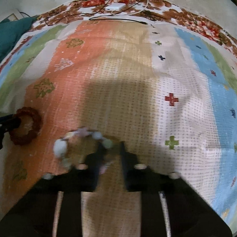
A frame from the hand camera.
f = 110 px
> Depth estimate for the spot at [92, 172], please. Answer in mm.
71 millimetres
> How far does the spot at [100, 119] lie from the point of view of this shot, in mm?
129 millimetres
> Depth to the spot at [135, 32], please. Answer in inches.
8.9 inches
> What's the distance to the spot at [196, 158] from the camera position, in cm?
10.2 centimetres
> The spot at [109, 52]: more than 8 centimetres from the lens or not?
Yes
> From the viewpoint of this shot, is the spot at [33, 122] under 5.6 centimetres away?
No
